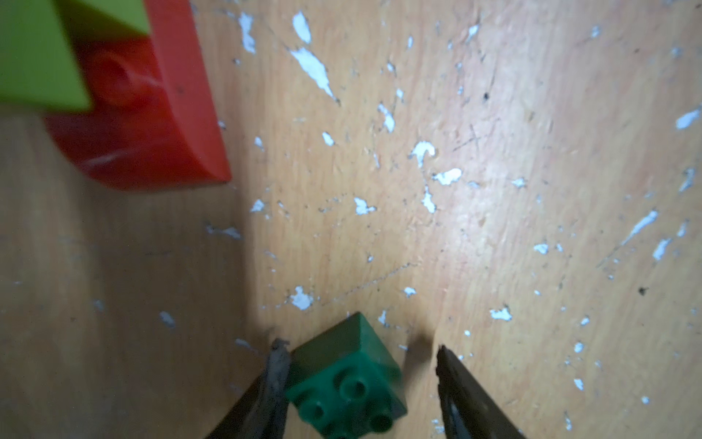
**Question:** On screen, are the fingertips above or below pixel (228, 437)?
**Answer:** above

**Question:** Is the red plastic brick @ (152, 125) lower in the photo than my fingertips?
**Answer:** nope

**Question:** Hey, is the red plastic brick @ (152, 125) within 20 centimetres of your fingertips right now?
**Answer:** yep

